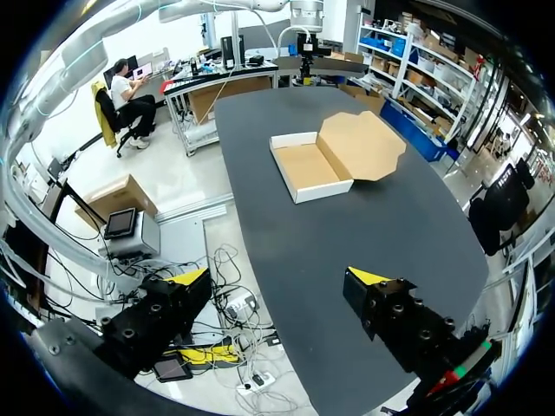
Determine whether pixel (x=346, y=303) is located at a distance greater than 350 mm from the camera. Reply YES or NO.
NO
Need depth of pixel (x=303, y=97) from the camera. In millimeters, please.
approximately 729 mm
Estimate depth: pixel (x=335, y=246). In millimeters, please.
approximately 340 mm
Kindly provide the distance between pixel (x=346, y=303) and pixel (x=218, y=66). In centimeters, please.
approximately 188.9 cm
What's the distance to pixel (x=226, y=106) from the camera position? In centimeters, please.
approximately 67.0 cm
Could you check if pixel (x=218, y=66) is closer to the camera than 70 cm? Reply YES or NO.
NO
